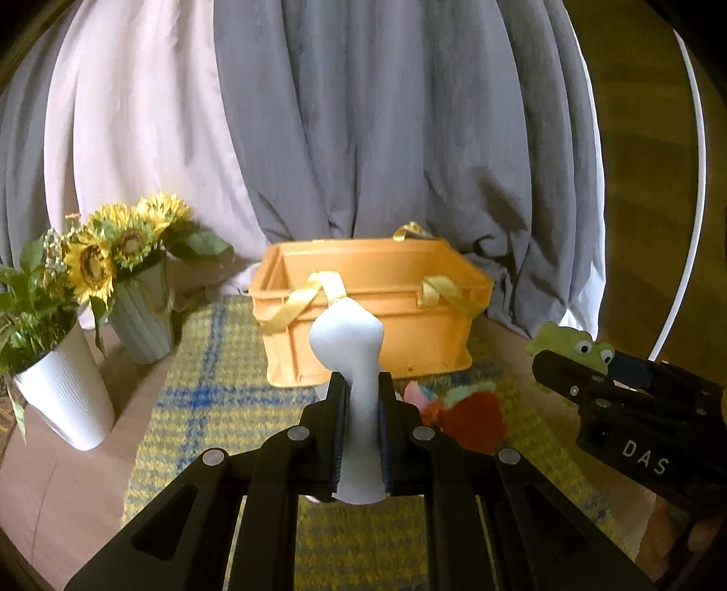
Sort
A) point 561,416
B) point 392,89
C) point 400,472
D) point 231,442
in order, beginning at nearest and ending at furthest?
1. point 400,472
2. point 231,442
3. point 561,416
4. point 392,89

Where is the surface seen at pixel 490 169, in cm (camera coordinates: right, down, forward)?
(21.6, -23.2, 38.8)

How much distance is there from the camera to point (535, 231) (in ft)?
1.405

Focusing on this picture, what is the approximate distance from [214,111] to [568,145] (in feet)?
2.016

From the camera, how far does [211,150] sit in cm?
40.8

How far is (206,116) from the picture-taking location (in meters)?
0.370

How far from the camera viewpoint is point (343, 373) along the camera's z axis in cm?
11.5

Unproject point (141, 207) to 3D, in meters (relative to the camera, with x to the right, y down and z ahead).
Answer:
(-0.335, -0.155, 0.309)

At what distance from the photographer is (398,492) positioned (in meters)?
0.059

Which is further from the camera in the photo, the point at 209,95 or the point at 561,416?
the point at 209,95

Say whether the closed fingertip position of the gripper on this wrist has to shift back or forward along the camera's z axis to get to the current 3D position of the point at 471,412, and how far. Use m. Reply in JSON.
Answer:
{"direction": "forward", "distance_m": 0.118}

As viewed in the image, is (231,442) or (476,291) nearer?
(231,442)

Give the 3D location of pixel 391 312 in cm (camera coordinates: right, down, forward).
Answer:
(3.5, 0.4, 31.1)

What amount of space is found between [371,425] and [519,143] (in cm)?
47.4

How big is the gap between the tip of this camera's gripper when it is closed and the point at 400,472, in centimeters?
7.0

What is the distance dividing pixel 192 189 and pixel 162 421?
37.9 centimetres

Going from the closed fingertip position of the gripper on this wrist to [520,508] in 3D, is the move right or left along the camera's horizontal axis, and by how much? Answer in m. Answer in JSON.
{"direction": "right", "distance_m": 0.036}

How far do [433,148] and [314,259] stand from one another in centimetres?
30.7

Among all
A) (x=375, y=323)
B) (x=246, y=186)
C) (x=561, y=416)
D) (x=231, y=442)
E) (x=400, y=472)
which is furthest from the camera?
(x=246, y=186)

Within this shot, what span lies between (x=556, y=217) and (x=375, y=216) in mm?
314

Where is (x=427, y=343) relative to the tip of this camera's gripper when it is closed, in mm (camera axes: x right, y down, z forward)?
(88, 10, 228)

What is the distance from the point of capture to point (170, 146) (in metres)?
0.341

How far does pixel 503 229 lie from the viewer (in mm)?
490

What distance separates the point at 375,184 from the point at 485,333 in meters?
0.329

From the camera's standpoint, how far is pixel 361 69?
34.2 centimetres

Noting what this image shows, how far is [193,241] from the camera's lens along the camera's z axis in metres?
0.401

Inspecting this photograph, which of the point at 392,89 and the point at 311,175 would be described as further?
the point at 311,175
